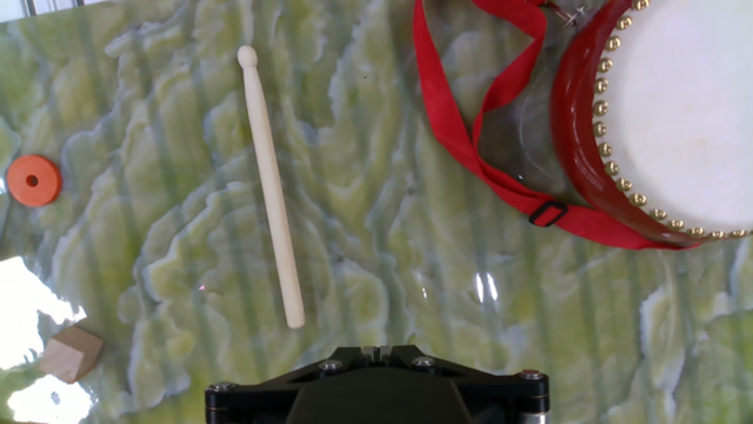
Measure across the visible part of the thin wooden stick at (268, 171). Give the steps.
Physical span ≈ 22.9 cm
Edge pixels: (245, 45), (298, 327)
Apparent span = √((298 - 245)² + (327 - 45)²) = 287 px
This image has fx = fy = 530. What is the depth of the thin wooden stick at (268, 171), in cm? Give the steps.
Distance from the camera = focal length · physical span / apparent span = 530 · 22.9 / 287 = 42.3 cm
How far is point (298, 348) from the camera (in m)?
0.455
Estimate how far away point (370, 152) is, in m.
0.433
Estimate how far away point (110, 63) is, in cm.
42.6
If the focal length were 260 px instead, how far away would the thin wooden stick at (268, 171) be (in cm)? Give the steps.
Distance from the camera = focal length · physical span / apparent span = 260 · 22.9 / 287 = 20.7 cm
